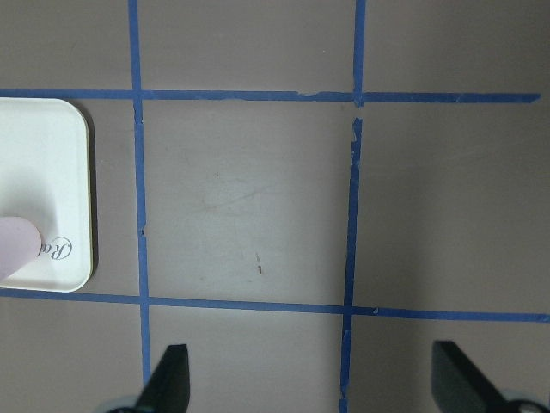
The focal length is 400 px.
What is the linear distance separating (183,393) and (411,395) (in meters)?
0.41

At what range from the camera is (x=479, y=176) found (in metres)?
0.42

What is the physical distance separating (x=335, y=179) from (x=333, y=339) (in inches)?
7.40

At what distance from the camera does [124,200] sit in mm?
459

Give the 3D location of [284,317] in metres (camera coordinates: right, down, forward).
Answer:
(0.009, 0.129, 0.468)

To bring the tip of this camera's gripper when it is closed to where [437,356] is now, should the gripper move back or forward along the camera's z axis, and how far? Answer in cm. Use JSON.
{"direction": "back", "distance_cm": 2.0}

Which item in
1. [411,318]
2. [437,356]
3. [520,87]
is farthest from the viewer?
[411,318]

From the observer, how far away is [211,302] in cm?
47.2

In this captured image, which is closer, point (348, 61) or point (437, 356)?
point (437, 356)

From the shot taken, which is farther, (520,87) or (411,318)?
(411,318)

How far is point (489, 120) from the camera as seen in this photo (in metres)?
0.41

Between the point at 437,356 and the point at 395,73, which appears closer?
the point at 437,356

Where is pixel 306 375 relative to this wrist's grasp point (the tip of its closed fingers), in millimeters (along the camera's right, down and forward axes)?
(22, 143, 317)

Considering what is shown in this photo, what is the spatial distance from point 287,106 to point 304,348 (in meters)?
0.28

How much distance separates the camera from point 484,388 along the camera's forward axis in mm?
113

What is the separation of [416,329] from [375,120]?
0.24 metres

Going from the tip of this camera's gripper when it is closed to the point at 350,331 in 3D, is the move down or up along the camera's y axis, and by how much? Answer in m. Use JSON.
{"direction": "down", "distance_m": 0.086}

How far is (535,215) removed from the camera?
16.80 inches

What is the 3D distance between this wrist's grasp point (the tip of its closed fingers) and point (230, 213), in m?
0.30

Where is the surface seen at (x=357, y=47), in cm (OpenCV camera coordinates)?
(8.3, -16.6, 41.3)

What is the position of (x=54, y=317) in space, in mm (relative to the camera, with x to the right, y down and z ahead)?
(-275, 134, 490)

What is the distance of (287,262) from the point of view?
457 millimetres

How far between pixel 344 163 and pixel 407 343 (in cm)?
22.2

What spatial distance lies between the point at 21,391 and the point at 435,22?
0.66 metres

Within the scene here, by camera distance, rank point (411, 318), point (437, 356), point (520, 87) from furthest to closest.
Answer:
1. point (411, 318)
2. point (520, 87)
3. point (437, 356)

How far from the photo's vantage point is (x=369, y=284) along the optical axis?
0.45 metres

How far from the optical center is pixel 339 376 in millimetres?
475
